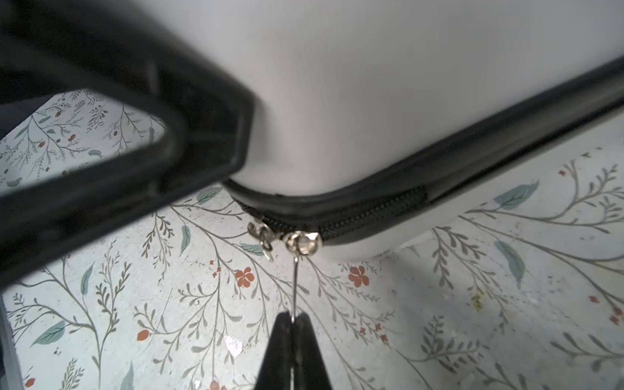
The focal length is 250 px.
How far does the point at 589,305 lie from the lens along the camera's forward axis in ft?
0.51

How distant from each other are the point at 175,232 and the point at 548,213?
0.29 metres

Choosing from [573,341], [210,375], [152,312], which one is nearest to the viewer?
[573,341]

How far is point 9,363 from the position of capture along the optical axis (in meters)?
0.20

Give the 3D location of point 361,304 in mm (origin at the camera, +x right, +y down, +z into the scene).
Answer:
(33, 69, 175)

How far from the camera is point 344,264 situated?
0.617 ft

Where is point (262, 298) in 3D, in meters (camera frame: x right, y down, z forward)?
(-0.038, 0.073, 0.188)

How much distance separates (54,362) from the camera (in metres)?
0.20

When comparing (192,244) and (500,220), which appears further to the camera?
(192,244)

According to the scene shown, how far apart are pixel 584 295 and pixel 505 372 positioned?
0.206 feet

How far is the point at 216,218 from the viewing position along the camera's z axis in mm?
226

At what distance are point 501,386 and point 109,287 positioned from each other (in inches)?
11.64

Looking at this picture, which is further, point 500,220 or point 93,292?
point 93,292

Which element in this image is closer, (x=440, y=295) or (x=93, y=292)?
(x=440, y=295)

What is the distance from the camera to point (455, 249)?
0.18 metres

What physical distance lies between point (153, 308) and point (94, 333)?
0.06 meters

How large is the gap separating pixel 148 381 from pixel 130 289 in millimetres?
73

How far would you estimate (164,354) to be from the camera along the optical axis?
0.603 ft

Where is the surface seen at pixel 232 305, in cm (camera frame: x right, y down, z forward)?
(-6.2, 7.9, 19.0)

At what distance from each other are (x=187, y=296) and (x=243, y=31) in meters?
0.21

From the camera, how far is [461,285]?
17.0 cm

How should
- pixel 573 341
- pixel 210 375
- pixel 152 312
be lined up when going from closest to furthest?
pixel 573 341 → pixel 210 375 → pixel 152 312

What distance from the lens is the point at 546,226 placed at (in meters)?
0.18
